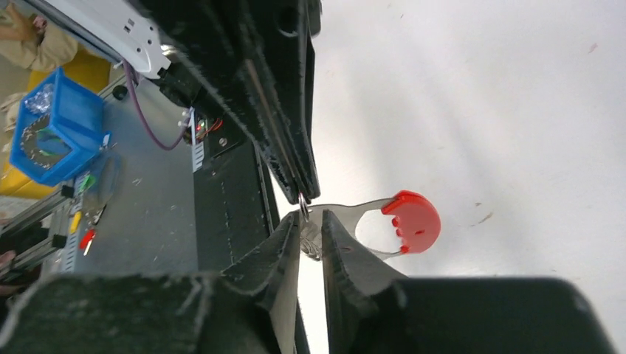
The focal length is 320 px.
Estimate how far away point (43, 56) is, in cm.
226.7
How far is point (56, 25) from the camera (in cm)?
66.9
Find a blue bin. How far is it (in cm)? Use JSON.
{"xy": [77, 106], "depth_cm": 75.2}
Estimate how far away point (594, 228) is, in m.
0.284
